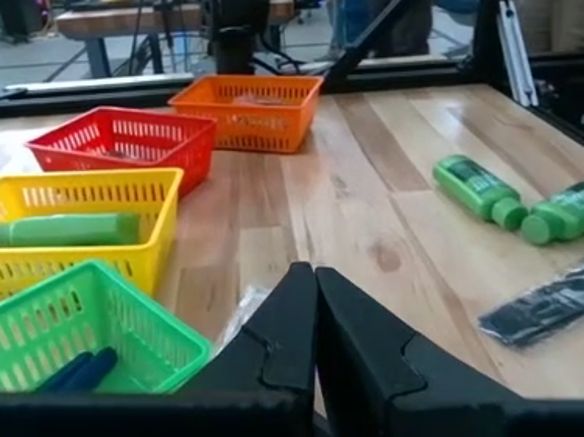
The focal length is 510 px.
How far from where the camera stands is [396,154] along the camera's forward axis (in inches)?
24.79

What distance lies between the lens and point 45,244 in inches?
15.77

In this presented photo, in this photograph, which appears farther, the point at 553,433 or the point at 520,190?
the point at 520,190

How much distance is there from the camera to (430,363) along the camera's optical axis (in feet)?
0.216

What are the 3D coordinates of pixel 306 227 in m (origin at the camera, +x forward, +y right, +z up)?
(0.488, 0.013, -0.009)

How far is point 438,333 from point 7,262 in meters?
0.313

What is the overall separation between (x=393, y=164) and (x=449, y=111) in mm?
214

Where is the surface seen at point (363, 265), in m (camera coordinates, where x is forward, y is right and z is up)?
(0.430, 0.060, -0.039)

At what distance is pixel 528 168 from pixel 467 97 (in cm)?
27.1

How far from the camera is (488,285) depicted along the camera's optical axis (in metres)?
0.395

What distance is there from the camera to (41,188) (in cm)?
48.1

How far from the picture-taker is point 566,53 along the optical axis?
86.4cm

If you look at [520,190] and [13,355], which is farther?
[520,190]

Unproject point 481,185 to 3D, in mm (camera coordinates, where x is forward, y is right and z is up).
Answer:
(487, 180, 31)

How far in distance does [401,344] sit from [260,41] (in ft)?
2.323

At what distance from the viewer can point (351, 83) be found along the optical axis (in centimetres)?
85.7

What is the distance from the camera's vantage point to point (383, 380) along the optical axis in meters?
0.062

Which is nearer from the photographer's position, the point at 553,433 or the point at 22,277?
the point at 553,433

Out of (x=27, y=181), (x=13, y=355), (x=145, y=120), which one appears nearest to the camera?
(x=13, y=355)

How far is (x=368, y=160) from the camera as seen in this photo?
615 millimetres

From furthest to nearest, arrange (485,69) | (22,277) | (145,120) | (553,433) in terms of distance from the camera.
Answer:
(485,69)
(145,120)
(22,277)
(553,433)

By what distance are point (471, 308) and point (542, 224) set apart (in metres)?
0.121

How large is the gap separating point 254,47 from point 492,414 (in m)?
0.736
